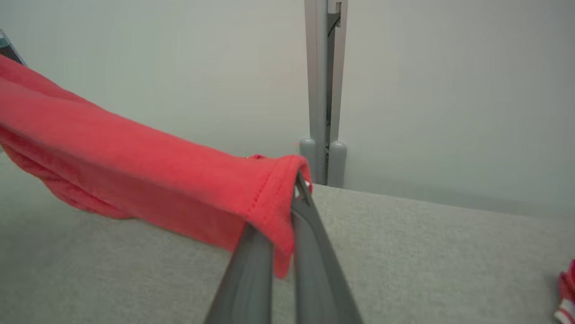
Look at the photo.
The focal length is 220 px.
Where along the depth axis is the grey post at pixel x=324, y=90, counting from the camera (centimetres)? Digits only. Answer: 44.6
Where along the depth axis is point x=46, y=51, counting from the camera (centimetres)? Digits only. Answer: 61.3
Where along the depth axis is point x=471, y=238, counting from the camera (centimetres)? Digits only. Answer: 18.8
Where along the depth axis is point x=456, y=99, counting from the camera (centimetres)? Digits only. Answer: 38.1
